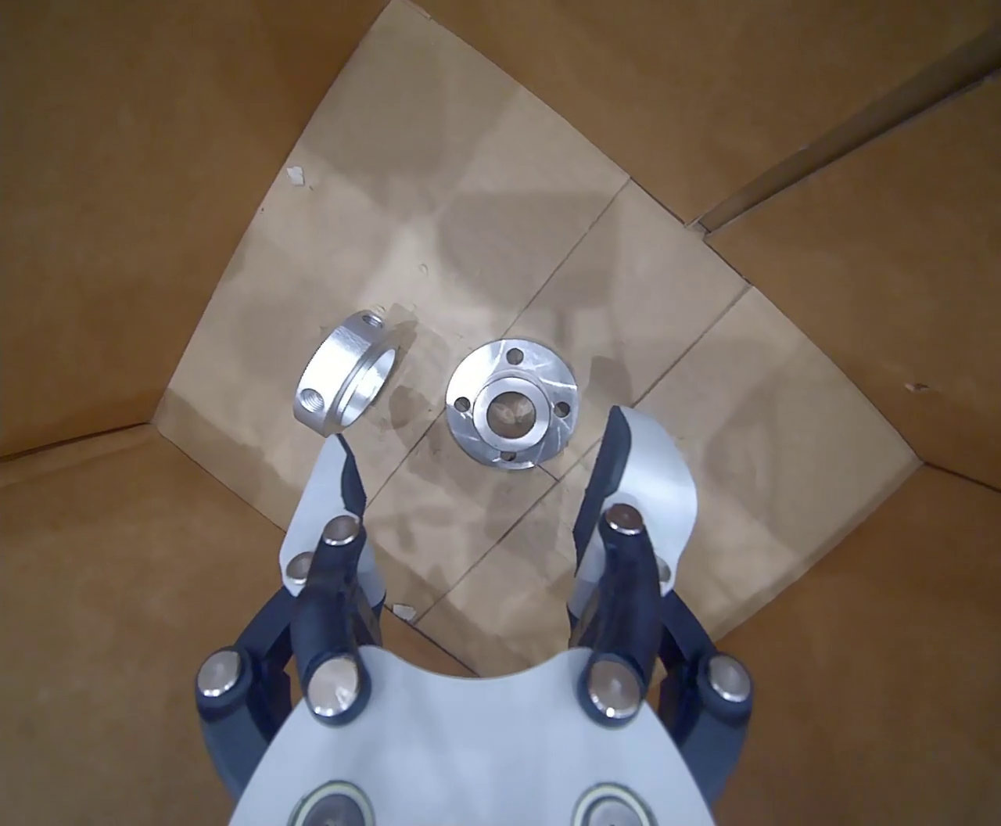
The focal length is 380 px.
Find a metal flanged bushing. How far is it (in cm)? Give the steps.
Position in the image: (512, 400)
Edge pixels: (446, 404), (578, 404)
Apparent size = 578 − 446 = 132 px
Actual size ≈ 5.8 cm
Depth = focal length × actual size ÷ apparent size = 380 × 5.8 ÷ 132 = 16.7 cm
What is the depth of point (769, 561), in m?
0.17
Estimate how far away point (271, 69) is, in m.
0.11
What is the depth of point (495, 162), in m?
0.15
